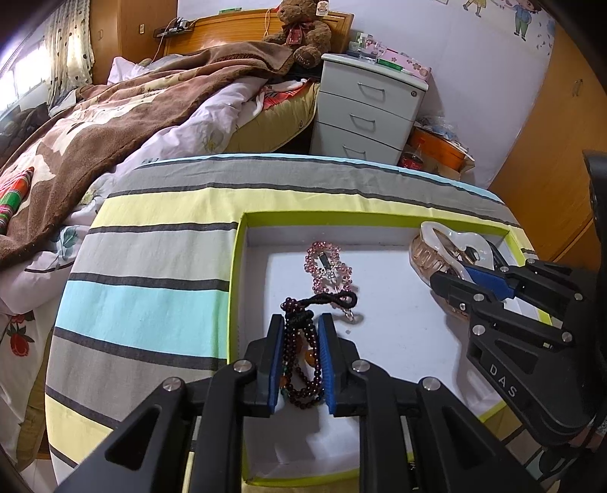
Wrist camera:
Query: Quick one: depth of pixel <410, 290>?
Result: 160 mm.
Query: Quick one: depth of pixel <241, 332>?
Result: 117 mm.
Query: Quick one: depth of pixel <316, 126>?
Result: 866 mm.
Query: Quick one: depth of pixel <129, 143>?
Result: 328 mm.
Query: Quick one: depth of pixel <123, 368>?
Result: 104 mm.
